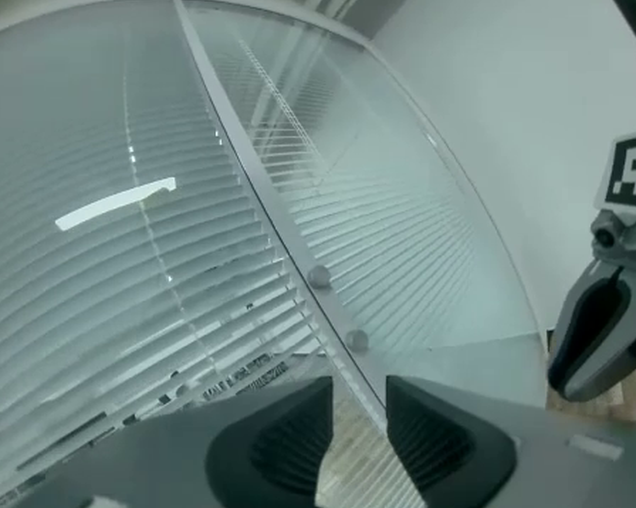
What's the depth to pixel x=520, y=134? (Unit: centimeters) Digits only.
62.9
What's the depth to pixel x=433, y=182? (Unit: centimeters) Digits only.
67.2
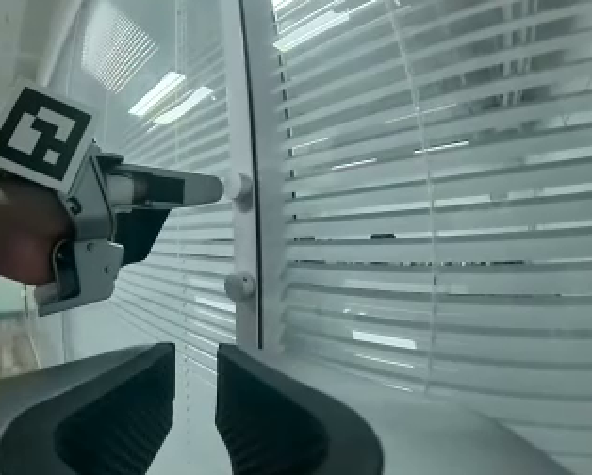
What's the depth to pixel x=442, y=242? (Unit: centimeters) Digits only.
22.7
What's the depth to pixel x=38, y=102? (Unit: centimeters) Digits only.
12.1
